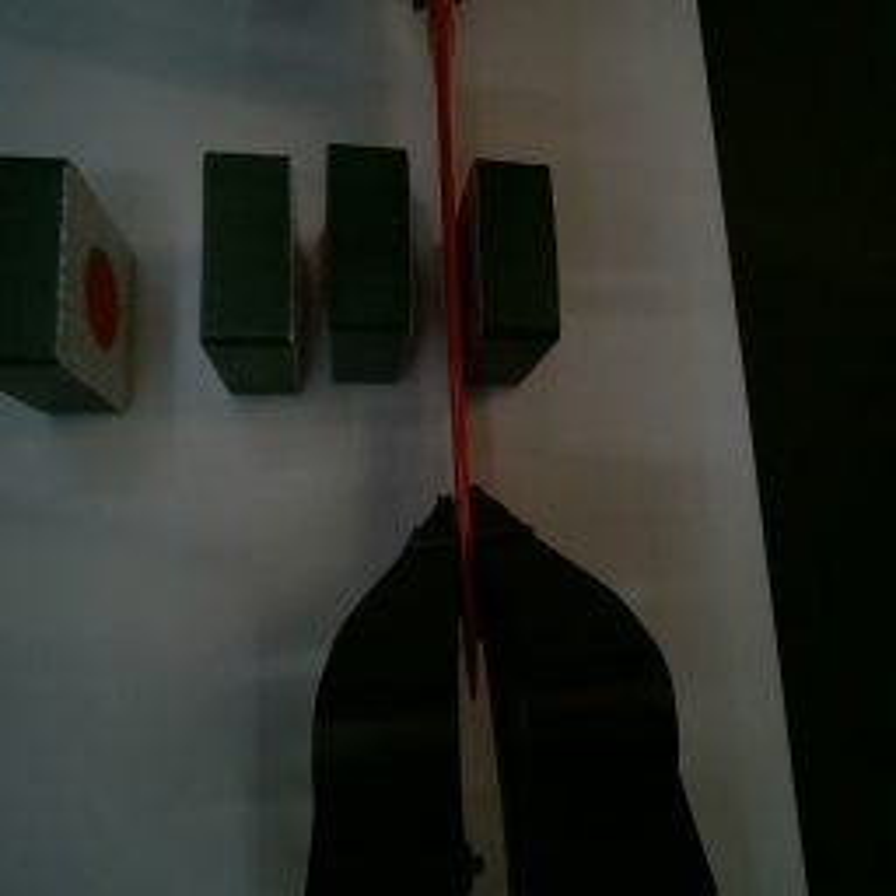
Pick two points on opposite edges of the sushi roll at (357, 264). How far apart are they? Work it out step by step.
Actual span ≈ 1.7 cm
Opposite edges: (327, 264), (407, 264)
Span in pixels = 407 - 327 = 80 px
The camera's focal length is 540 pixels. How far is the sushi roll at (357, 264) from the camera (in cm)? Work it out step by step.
Distance from the camera = focal length * actual span / span in pixels = 540 * 1.7 / 80 = 11.5 cm
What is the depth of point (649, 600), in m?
0.154
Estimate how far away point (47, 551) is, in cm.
13.3
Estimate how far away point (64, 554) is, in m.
0.134
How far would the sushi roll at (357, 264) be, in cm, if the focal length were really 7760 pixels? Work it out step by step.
Distance from the camera = focal length * actual span / span in pixels = 7760 * 1.7 / 80 = 164.9 cm
